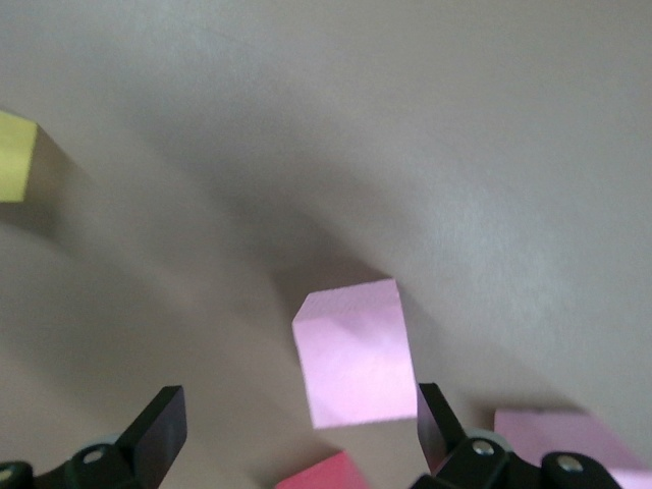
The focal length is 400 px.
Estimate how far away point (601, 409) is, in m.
0.254
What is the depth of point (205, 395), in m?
0.288
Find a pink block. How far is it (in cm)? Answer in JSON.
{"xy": [351, 351], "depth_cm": 21.1}
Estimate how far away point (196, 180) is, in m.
0.270
